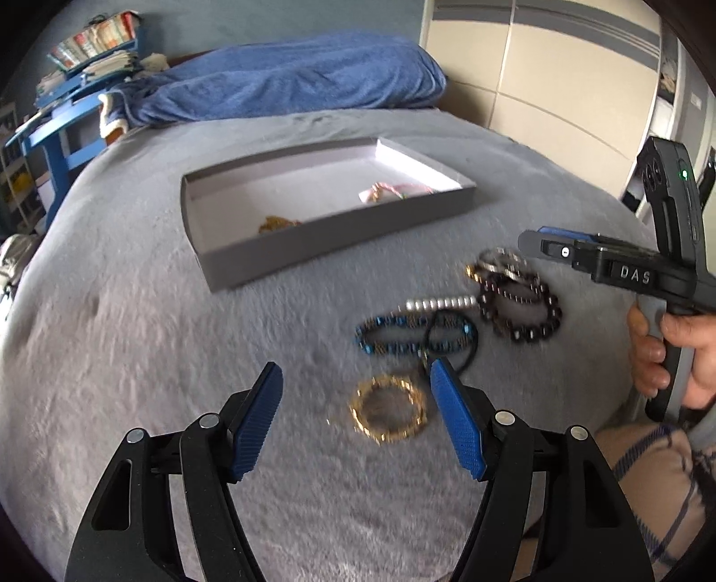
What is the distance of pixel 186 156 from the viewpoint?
1.344ft

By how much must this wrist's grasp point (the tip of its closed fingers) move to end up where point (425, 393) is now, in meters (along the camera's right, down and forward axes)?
(0.037, 0.018, 0.011)

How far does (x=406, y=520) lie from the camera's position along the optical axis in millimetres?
92

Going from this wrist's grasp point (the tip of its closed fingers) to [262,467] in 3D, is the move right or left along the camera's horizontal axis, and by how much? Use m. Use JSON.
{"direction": "left", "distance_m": 0.045}

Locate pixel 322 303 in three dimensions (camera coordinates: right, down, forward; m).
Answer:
(-0.023, 0.005, 0.184)

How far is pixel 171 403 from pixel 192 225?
156 mm

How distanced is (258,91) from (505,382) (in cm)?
105.7

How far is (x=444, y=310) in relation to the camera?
0.182 m

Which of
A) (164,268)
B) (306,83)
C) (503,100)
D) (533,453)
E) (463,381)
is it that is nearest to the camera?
(533,453)

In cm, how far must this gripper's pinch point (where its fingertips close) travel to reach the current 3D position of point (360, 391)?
1.8

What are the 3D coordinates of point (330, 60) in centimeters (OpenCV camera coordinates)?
(-11.1, -94.5, 79.9)

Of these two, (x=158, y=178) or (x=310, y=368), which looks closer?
(x=310, y=368)

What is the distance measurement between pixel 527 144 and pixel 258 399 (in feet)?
5.369

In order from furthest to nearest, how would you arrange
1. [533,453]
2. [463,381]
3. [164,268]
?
[164,268] → [463,381] → [533,453]

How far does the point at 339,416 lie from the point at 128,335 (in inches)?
6.32

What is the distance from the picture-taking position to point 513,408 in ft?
0.435

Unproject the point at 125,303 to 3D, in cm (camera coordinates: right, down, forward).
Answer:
(-19.0, 0.6, 16.6)

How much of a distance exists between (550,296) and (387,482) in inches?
7.78

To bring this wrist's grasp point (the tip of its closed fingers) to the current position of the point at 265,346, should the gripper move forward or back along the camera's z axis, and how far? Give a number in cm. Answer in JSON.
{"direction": "forward", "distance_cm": 2.6}

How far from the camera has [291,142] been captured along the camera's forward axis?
459 millimetres

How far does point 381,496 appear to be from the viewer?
10.1 centimetres

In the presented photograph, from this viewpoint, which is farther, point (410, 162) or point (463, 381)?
point (410, 162)

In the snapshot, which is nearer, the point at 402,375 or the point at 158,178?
the point at 402,375

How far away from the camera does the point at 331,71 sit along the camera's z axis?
2.663ft

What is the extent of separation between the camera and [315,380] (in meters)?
0.145

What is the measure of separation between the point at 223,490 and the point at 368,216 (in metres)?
0.203

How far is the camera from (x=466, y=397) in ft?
0.275
